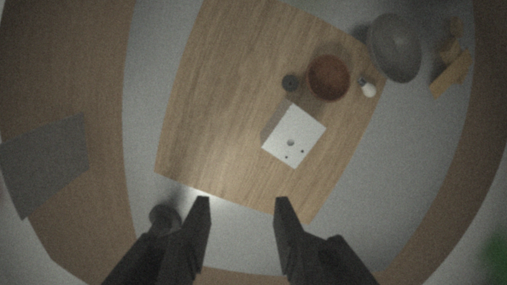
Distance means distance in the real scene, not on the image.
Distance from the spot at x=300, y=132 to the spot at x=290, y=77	10.9 cm
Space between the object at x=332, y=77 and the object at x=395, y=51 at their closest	5.5 cm
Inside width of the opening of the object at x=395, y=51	13.6 cm
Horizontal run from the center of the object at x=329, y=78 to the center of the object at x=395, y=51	16.5 cm
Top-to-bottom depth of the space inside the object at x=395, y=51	5.1 cm
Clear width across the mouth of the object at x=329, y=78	7.6 cm
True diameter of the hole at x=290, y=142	1.2 cm
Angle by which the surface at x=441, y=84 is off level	19°
